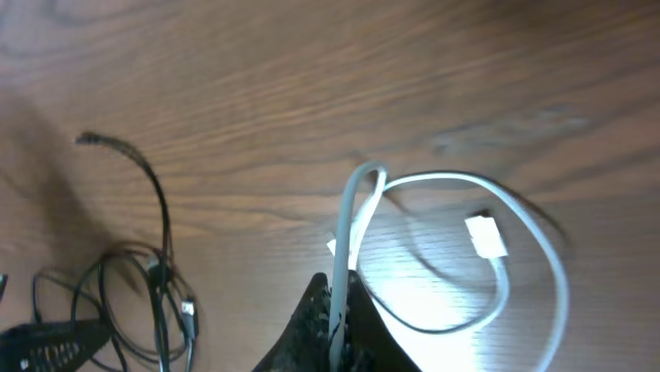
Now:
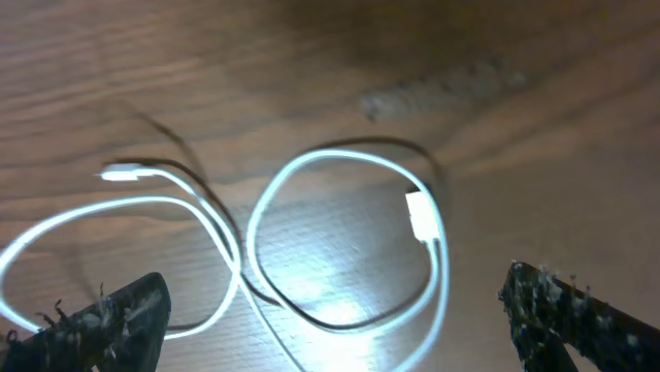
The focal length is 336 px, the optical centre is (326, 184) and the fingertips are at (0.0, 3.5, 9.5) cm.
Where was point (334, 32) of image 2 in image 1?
[412, 87]
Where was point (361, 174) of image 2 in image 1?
[430, 198]
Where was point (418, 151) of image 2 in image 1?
[487, 179]
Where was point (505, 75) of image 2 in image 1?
[566, 119]
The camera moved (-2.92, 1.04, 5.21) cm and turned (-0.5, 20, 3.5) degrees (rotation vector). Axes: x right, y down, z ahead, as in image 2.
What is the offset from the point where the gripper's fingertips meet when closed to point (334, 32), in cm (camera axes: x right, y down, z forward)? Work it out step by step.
Same point in image 1: (412, 87)
Lens distortion: small
Without the rotation = (412, 87) rotated by (0.5, -20, -3.5) degrees = (287, 85)
Parallax in y = 85 - 32 = 53 px
Pixels from centre = 85 - 184 = -99 px
Depth = (focal length * move down - pixels from centre * move ahead) / parallax = (336 * 1.04 - (-99) * 5.21) / 53 = (349.44 - (-515.79)) / 53 = 865.23 / 53 = 16.3 cm
Right of the camera = (x - centre x) * depth / focal length = (334 - 326) * 16.3 / 336 = 0.4 cm
Down from the camera = (y - centre y) * depth / focal length = (32 - 184) * 16.3 / 336 = -7.4 cm
Offset = (right, down, depth) - fingertips = (0.4, -7.4, 16.3) - (0.0, 3.5, 9.5) = (0.4, -10.9, 6.8) cm
Between the fingers? no
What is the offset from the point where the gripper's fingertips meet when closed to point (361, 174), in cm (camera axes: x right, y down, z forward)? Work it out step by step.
Same point in image 1: (430, 198)
Lens distortion: small
Without the rotation = (430, 198) rotated by (0.5, -20, -3.5) degrees = (310, 192)
Parallax in x = 310 - 361 = -51 px
Pixels from centre = 310 - 326 = -16 px
Depth = (focal length * move right - pixels from centre * move ahead) / parallax = (336 * (-2.92) - (-16) * 5.21) / (-51) = (-981.12 - (-83.36)) / (-51) = -897.76 / (-51) = 17.6 cm
Right of the camera = (x - centre x) * depth / focal length = (361 - 326) * 17.6 / 336 = 1.8 cm
Down from the camera = (y - centre y) * depth / focal length = (174 - 184) * 17.6 / 336 = -0.5 cm
Offset = (right, down, depth) - fingertips = (1.8, -0.5, 17.6) - (0.0, 3.5, 9.5) = (1.8, -4.0, 8.1) cm
Between the fingers? no
